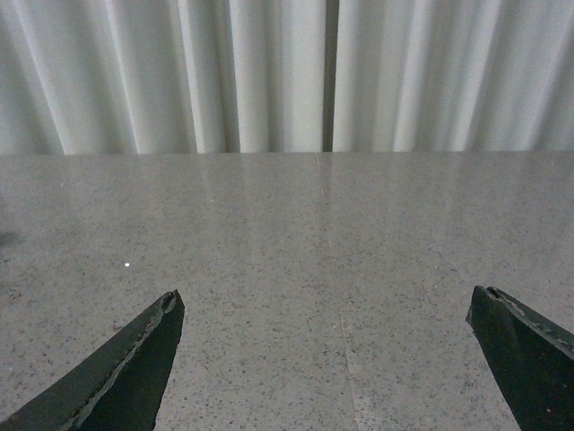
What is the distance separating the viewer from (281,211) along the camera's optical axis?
1.571 ft

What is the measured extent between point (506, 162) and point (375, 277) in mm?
432

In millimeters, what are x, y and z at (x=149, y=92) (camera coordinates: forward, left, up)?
(651, 253, 232)

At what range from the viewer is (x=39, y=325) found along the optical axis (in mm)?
308

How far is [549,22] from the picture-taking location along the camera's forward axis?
58.4 cm

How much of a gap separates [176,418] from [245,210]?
0.938 ft

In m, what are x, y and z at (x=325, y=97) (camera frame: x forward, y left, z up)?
(0.656, -0.069, 0.225)

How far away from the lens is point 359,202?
0.500 metres

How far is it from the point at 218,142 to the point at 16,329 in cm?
48.2

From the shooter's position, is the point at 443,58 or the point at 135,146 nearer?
the point at 443,58

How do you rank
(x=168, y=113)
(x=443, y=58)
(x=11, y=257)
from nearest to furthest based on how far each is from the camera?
(x=11, y=257), (x=443, y=58), (x=168, y=113)

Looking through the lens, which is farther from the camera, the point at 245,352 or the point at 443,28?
the point at 443,28

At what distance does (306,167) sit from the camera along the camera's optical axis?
2.014ft

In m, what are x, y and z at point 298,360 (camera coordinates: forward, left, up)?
(0.276, -0.008, -0.109)

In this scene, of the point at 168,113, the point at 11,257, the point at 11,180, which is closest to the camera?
the point at 11,257

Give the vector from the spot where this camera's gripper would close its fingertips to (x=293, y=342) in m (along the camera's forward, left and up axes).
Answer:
(0.191, 0.003, -0.078)

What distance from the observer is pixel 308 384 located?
0.258 m

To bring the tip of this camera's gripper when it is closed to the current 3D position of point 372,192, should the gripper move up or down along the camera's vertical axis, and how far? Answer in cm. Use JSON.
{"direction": "up", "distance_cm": 6.2}

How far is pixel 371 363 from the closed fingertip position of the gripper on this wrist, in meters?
0.201

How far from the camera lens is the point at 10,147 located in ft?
2.260

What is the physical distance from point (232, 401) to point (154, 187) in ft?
1.275

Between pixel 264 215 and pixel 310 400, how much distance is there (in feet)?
0.861

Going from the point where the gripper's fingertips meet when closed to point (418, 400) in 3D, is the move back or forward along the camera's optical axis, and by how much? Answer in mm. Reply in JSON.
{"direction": "forward", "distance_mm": 146}

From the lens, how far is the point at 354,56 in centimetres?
60.7

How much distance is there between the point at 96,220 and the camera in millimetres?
464

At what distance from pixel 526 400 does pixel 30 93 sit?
847mm
